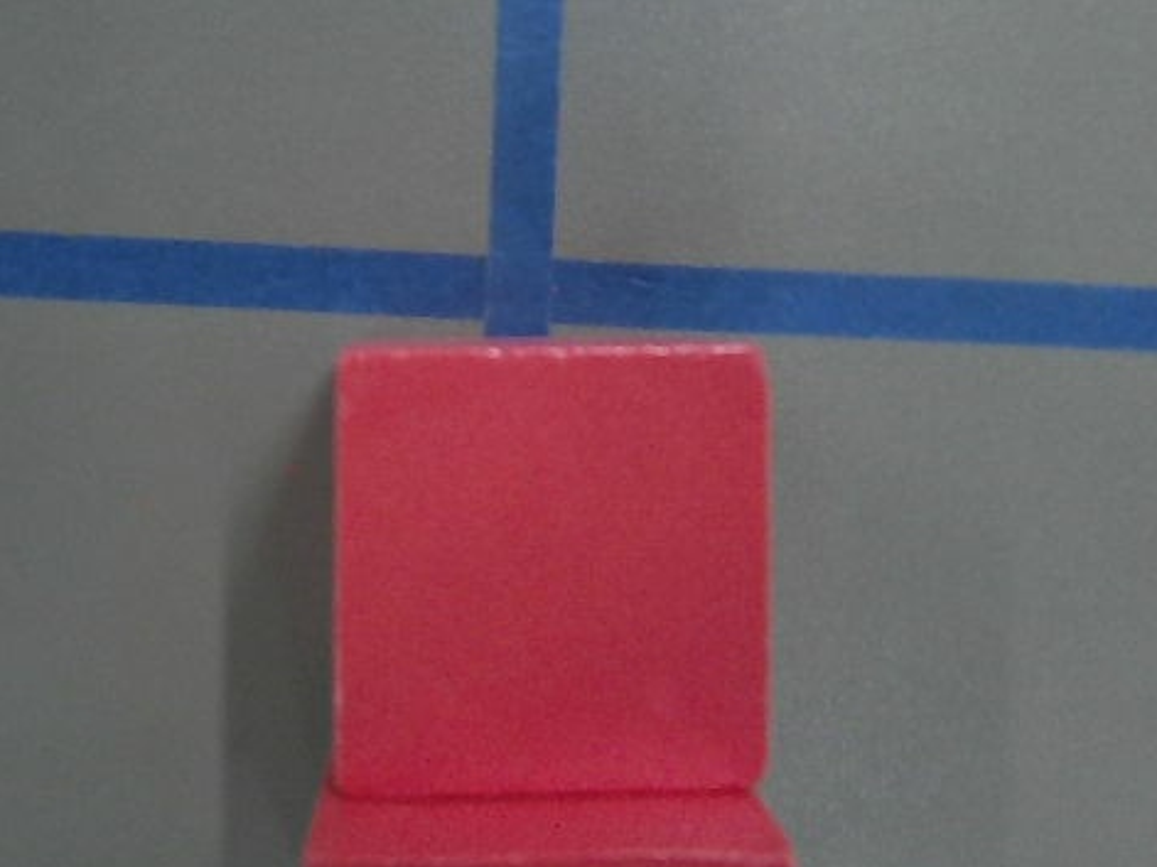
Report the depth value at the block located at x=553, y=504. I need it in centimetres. Approximately 13.7cm
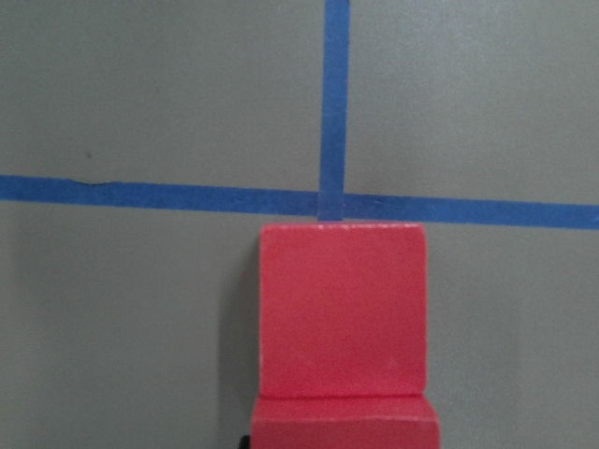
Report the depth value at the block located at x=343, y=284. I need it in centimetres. Approximately 13.5cm
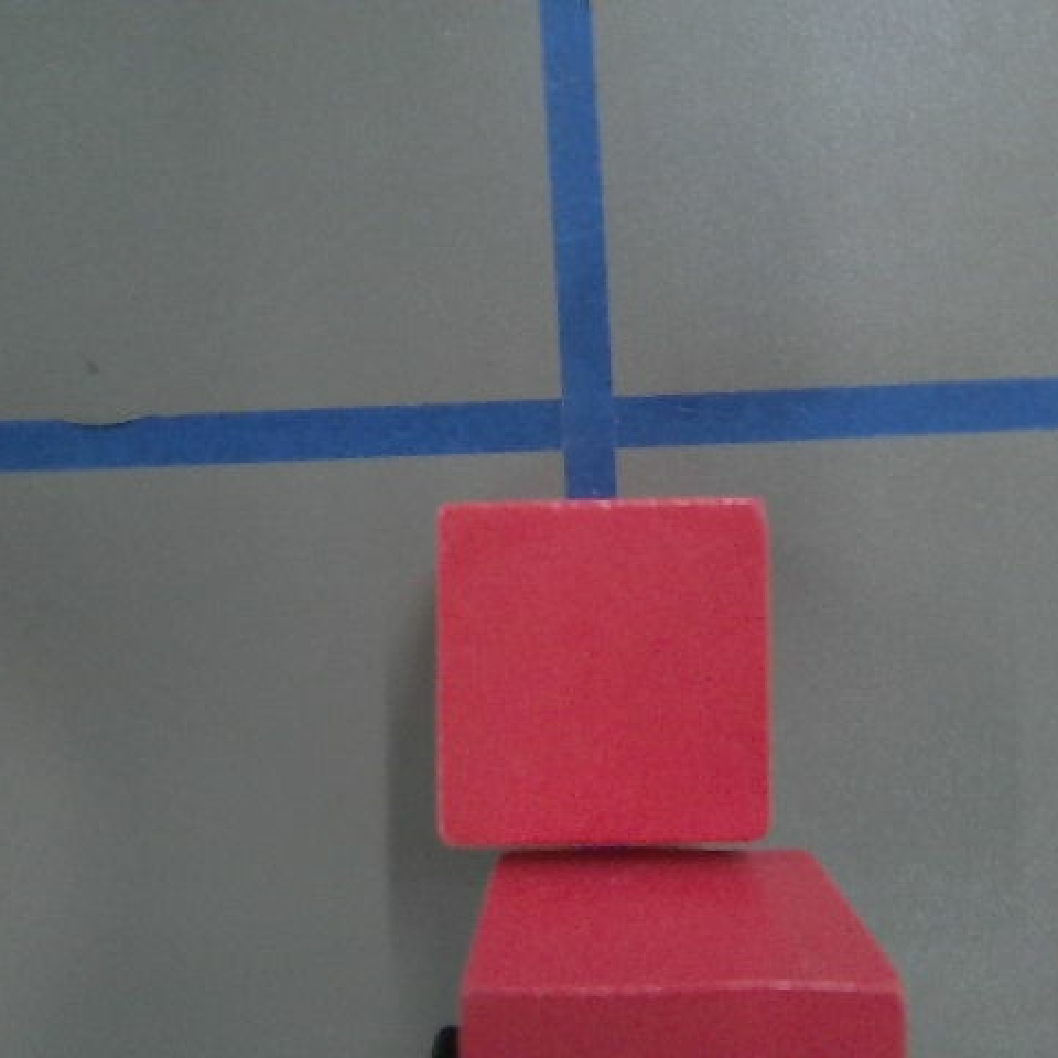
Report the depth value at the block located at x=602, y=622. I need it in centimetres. Approximately 15.3cm
